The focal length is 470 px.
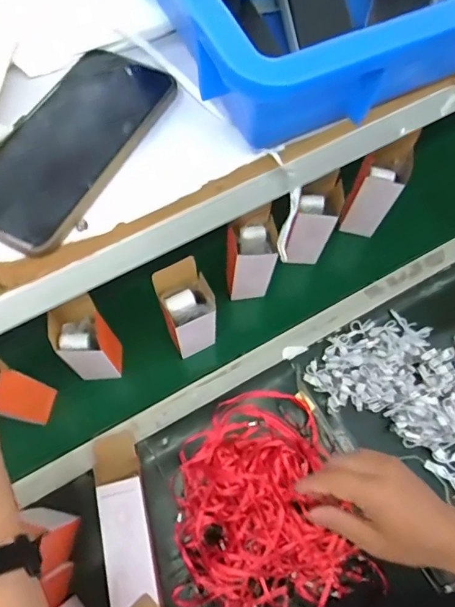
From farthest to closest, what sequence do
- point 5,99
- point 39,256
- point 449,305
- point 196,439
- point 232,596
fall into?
point 449,305
point 196,439
point 232,596
point 5,99
point 39,256

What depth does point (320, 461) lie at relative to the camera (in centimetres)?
74.0

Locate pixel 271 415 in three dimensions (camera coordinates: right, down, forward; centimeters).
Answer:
(6.9, 17.8, 76.5)

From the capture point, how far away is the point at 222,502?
2.274 ft

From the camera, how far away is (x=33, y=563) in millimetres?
395

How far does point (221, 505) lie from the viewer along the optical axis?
69.1 centimetres

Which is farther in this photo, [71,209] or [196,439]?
[196,439]

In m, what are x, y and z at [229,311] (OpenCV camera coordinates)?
(0.002, 0.014, 0.905)

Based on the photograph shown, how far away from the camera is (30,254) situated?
0.880 feet

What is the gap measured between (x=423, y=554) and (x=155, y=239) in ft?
1.166

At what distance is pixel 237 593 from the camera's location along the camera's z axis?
0.660 m

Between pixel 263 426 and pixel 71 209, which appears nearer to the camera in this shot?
pixel 71 209

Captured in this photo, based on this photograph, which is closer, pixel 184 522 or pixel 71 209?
pixel 71 209

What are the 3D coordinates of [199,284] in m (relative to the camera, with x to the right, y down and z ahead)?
(-0.039, -0.027, 0.652)

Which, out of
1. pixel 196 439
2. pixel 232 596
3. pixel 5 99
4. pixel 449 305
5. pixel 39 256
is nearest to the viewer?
pixel 39 256

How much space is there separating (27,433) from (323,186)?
1.967 feet

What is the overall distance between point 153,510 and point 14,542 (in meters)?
0.360

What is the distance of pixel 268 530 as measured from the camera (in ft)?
2.223

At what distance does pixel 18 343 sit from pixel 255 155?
1.887 feet

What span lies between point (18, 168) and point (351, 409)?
63.5cm

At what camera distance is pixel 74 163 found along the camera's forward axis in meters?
0.289

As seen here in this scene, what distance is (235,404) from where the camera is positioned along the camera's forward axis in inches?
29.89

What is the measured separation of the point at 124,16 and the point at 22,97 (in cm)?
9.4
